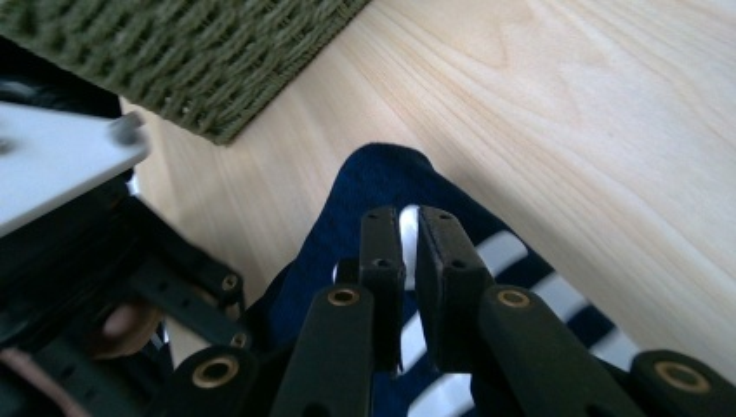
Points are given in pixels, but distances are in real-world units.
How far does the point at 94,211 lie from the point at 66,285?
0.088 feet

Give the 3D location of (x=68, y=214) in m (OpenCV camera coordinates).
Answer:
(-0.103, 0.002, 0.129)

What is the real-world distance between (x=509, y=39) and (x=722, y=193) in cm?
9.8

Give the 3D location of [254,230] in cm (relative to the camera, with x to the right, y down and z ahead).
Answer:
(-6.4, 1.3, 21.5)

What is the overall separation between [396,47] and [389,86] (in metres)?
0.02

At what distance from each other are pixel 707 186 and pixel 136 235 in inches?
7.80

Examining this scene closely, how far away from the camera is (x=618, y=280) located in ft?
0.40

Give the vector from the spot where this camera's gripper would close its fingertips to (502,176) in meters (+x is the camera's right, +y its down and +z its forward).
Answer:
(0.045, -0.019, 0.037)

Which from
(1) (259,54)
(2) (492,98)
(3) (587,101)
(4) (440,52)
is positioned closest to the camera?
(3) (587,101)

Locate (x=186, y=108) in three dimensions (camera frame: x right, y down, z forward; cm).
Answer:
(-10.5, -5.8, 21.9)

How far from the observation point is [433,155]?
0.553 feet

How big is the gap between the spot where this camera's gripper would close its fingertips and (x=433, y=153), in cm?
6.7

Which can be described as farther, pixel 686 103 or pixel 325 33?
pixel 325 33

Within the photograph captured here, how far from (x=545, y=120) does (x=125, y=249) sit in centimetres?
16.9

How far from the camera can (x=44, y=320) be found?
0.12m

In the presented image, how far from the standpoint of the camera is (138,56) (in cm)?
18.5

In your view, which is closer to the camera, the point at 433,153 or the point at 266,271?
the point at 433,153

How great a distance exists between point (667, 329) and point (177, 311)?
16.5 centimetres

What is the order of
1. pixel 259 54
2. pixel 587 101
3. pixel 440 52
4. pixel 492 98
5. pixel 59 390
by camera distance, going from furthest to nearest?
1. pixel 259 54
2. pixel 440 52
3. pixel 492 98
4. pixel 587 101
5. pixel 59 390

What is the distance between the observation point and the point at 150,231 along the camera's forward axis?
15.2 centimetres

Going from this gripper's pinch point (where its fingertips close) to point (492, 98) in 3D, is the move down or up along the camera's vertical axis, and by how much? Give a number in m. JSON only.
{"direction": "up", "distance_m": 0.054}

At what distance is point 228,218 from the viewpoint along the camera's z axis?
0.23m

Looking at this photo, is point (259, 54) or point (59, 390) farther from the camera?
point (259, 54)

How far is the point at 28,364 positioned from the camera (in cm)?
11.8

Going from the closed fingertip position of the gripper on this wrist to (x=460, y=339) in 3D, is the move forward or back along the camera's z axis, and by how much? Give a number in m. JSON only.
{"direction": "back", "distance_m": 0.040}

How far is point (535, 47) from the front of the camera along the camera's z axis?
0.16m

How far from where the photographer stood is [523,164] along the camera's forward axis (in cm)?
14.6
